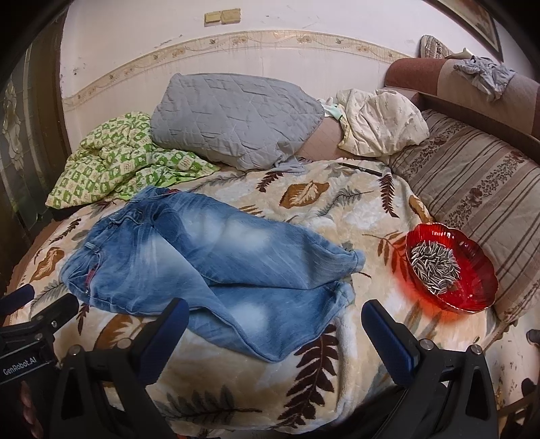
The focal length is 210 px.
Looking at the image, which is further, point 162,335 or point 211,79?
point 211,79

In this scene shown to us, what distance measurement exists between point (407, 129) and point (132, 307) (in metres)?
0.862

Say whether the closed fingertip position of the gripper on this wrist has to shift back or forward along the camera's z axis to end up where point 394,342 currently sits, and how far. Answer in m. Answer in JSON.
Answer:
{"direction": "back", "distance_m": 0.059}

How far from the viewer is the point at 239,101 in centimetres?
55.9

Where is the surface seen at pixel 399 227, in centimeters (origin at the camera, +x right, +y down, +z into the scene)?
(27.1, -2.2, 38.6)

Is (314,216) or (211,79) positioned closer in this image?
(314,216)

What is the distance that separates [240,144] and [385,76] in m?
0.906

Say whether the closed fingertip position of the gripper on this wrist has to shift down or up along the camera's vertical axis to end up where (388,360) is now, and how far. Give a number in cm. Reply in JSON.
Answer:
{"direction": "down", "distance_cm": 2.0}

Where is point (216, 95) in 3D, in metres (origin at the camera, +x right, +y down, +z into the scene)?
(-0.190, -0.480, 0.564)

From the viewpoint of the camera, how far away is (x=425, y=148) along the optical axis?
0.494m

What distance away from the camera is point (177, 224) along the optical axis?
0.342m

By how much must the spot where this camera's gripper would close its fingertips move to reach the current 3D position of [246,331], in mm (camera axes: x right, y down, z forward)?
(-33, 75, 100)

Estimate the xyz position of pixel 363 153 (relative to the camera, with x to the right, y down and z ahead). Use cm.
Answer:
(33.7, -31.1, 67.5)

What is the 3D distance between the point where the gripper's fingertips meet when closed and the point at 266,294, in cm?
14.5

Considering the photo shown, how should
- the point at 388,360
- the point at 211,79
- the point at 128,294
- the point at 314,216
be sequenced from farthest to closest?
the point at 211,79 → the point at 314,216 → the point at 128,294 → the point at 388,360

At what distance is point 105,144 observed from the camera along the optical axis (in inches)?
21.32

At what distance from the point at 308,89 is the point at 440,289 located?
961mm

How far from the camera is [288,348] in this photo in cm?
20.4

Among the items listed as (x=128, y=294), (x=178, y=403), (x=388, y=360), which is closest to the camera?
(x=388, y=360)

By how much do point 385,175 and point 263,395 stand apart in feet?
2.183

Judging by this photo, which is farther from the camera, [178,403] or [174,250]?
[174,250]

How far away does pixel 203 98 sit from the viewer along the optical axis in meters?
0.566

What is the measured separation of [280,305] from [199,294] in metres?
0.102

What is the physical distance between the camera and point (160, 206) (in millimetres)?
362

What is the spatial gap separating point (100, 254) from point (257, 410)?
0.365 meters

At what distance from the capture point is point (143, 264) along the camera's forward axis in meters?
0.281

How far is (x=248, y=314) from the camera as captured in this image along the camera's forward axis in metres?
0.247
